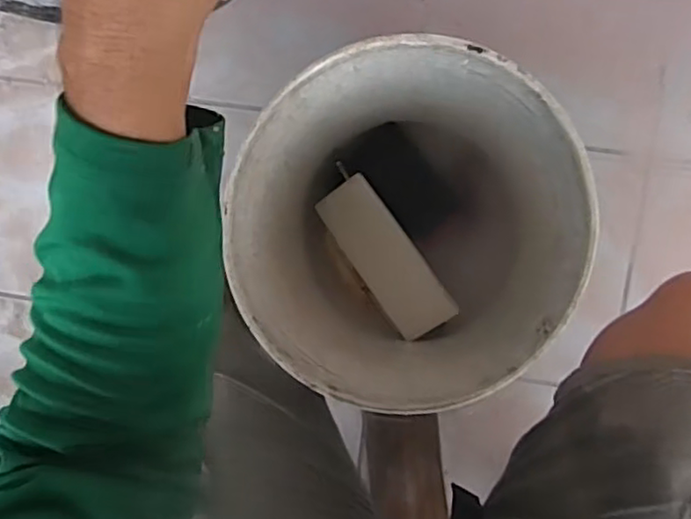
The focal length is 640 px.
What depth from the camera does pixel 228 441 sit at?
1.854ft

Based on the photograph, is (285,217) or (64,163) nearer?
(64,163)

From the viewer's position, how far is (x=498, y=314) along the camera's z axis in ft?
2.397

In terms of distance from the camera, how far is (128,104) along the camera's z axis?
22.5 cm

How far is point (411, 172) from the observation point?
30.18 inches

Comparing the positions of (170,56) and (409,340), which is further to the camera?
(409,340)

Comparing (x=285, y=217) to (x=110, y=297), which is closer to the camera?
(x=110, y=297)

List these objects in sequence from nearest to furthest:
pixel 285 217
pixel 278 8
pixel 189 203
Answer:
pixel 189 203
pixel 285 217
pixel 278 8

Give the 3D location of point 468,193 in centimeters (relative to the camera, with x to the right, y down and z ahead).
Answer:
(14.0, -7.5, 73.5)

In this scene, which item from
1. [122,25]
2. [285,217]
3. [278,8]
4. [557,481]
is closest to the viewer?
[122,25]

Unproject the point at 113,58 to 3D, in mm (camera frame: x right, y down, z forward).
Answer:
(-78, -68, 218)

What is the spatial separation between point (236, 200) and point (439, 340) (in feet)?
1.077

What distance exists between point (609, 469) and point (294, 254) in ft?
1.321

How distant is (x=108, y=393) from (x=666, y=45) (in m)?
0.795

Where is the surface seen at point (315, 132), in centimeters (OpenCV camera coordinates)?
(-3.1, -12.9, 65.5)

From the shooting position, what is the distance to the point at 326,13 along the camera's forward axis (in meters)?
0.858

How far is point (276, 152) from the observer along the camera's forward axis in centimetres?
60.2

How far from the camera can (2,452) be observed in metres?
0.299

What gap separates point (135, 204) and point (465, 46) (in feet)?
1.144

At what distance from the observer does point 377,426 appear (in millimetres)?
825

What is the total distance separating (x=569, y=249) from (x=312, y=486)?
31.3cm

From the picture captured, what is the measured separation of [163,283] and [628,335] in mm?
448

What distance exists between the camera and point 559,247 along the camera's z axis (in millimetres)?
587
